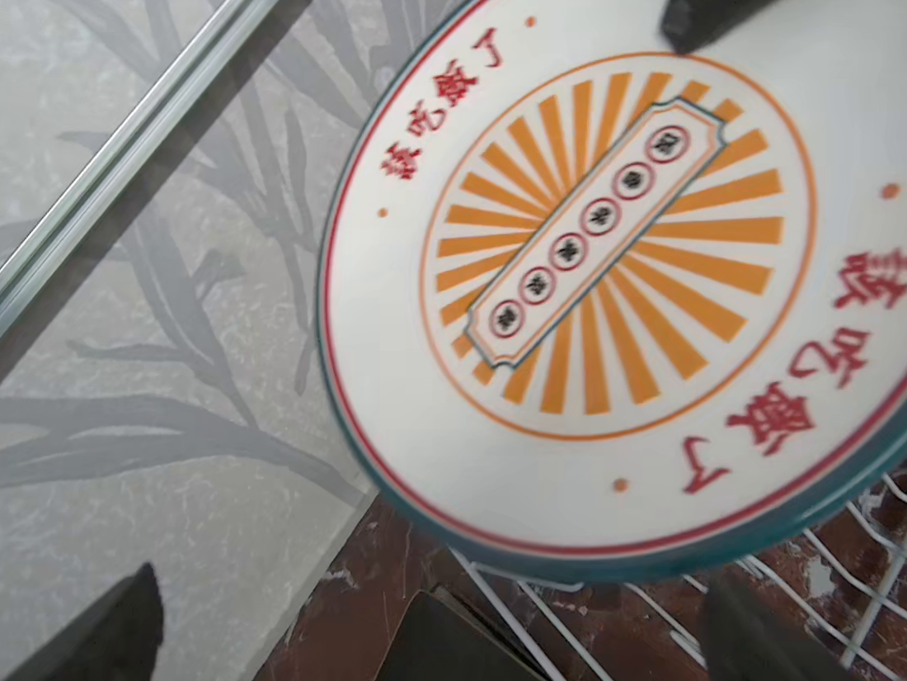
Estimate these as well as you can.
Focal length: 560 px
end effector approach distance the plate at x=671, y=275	8 centimetres
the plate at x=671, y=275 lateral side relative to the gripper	right
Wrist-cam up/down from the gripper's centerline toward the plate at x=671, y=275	up
